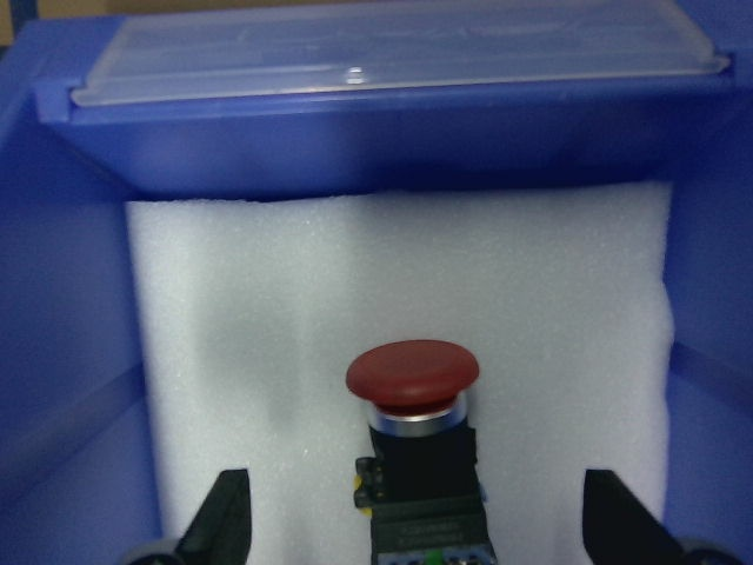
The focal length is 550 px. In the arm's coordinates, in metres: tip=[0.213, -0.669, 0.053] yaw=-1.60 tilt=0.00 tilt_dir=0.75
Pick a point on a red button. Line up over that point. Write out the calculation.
Red button: pixel (408, 377)
Going straight down, the gripper lands at: (421, 480)
Error right in the picture ≈ -0.004 m
Error up in the picture ≈ 0.034 m
Picture right, in the arm's axes = (cos(yaw), sin(yaw)) = (cos(-1.60), sin(-1.60)) = (-0.029, -1.000)
Picture up, in the arm's axes = (-sin(yaw), cos(yaw)) = (1.000, -0.029)
Move = error right · picture right + error up · picture up = -0.004 · (-0.029, -1.000) + 0.034 · (1.000, -0.029) = (0.034, 0.003) m
Goal = tip + move = (0.213, -0.669) + (0.034, 0.003) = (0.247, -0.666) m
Distance to move = √(0.034² + 0.003²) = 0.034 m
Lined up already (within 0.02 m)? 0.034 ≥ 0.02, so no
